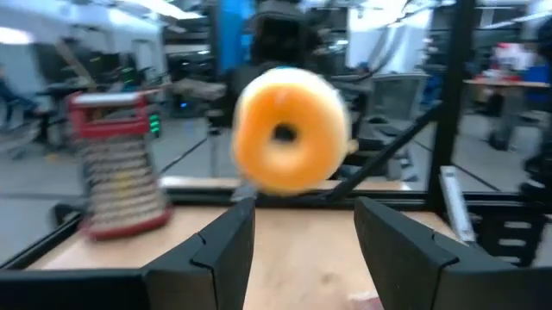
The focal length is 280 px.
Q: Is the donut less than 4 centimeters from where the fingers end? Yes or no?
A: no
